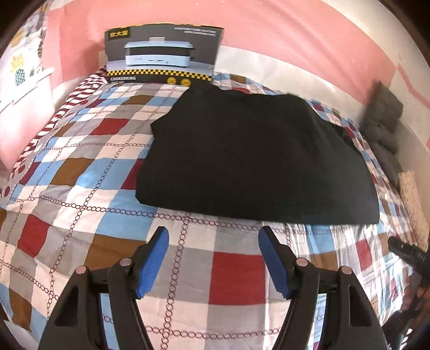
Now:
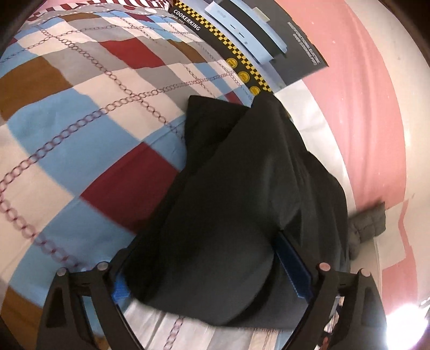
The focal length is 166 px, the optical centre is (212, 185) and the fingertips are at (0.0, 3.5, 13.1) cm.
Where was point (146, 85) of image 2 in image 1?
[126, 136]
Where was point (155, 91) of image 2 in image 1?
[132, 136]
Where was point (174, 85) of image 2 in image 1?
[140, 125]
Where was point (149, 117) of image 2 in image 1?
[136, 148]
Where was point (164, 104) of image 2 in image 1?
[140, 138]
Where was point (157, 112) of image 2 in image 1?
[138, 143]
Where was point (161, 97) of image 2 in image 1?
[136, 136]
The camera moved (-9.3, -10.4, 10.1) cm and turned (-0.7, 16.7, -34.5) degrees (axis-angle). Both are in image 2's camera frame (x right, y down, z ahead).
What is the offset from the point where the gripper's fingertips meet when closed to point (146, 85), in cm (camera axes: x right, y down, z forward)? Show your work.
In image 1: (126, 136)
Lens distortion: noticeable, but triangulation still works here
With the camera's turn undone = (126, 136) rotated by (0.7, -16.7, 34.5) degrees = (112, 61)
Shift in x = 112 − 146 = -34 px
Pixels from centre = 112 − 212 = -100 px
Depth = (focal length × move right − pixels from centre × move ahead) / shift = (166 × (-9.3) − (-100) × 10.1) / (-34) = (-1543.8 − (-1010)) / (-34) = -533.8 / (-34) = 15.7 cm
Right of the camera ≈ -7.7 cm
Down from the camera ≈ -11.7 cm
Offset = (right, down, depth) − fingertips = (-7.7, -11.7, 15.7) − (0.0, 3.5, 13.1) = (-7.7, -15.2, 2.6) cm
Between the fingers? no
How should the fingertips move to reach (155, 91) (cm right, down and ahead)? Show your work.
In image 1: (132, 136)
Lens distortion: noticeable, but triangulation still works here
With the camera's turn undone = (132, 136) rotated by (0.7, -16.7, 34.5) degrees = (118, 66)
Shift in x = 118 − 155 = -37 px
Pixels from centre = 118 − 212 = -94 px
Depth = (focal length × move right − pixels from centre × move ahead) / shift = (166 × (-9.3) − (-94) × 10.1) / (-37) = (-1543.8 − (-949.4)) / (-37) = -594.4 / (-37) = 16.1 cm
Right of the camera ≈ -6.5 cm
Down from the camera ≈ -10.8 cm
Offset = (right, down, depth) − fingertips = (-6.5, -10.8, 16.1) − (0.0, 3.5, 13.1) = (-6.5, -14.3, 3.0) cm
Between the fingers? no
